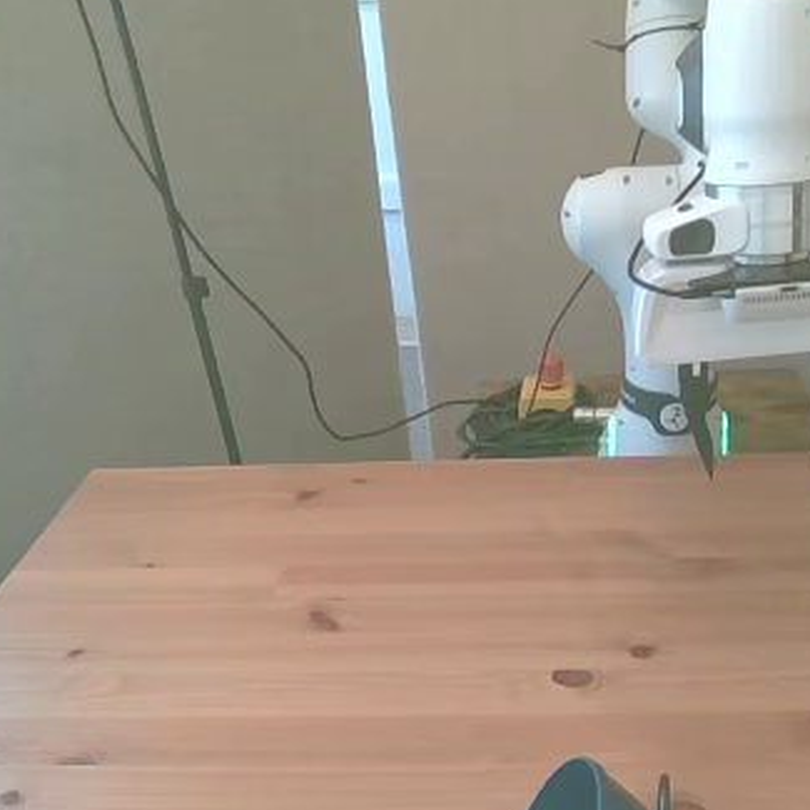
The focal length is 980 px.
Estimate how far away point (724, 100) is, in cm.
63.2
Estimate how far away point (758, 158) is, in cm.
63.8
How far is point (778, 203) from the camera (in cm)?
64.5
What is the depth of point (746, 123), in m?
0.629
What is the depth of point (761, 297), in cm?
70.2
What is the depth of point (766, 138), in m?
0.631
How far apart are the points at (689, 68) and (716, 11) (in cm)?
6.0
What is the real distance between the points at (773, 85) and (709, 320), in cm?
15.9
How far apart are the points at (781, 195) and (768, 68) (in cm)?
7.7
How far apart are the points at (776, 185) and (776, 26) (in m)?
0.096
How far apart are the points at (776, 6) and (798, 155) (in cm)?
8.9
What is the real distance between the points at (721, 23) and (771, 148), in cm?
8.2
